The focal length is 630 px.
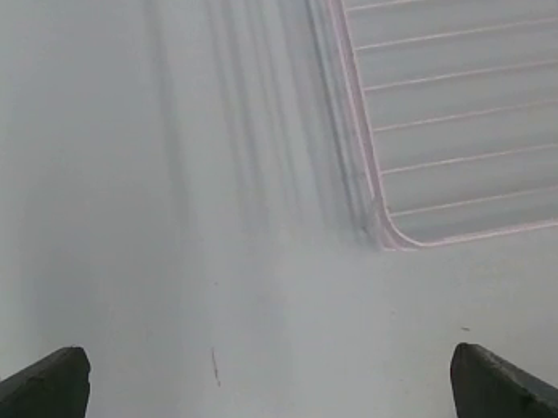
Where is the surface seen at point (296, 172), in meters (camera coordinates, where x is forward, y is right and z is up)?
(0.439, 0.013, 0.024)

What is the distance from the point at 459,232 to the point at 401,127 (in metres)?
0.084

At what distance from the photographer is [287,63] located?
18.08 inches

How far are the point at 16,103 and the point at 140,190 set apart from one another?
4.13 inches

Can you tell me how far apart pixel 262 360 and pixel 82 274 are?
131mm

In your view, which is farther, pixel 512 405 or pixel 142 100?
pixel 142 100

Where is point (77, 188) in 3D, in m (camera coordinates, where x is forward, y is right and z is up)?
(0.425, -0.134, 0.013)

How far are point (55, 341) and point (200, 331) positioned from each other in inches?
3.67

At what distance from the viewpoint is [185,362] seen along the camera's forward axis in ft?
1.316

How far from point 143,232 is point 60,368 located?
0.975ft

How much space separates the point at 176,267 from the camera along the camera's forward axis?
41.6 cm

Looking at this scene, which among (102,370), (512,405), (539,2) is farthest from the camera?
(539,2)

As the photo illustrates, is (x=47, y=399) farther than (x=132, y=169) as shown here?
No

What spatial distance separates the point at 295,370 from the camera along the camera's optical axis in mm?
404

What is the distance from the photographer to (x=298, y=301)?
41.6cm

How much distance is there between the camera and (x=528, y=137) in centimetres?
45.7

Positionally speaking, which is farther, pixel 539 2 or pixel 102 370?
pixel 539 2

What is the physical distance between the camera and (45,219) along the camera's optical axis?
41.9cm

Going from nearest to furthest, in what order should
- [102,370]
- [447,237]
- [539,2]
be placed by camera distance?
[102,370]
[447,237]
[539,2]

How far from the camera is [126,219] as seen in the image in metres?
0.422

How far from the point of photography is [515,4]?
0.485 meters

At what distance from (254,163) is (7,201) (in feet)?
0.549

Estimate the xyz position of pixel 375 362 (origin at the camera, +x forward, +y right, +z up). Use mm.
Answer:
(409, 65, -101)
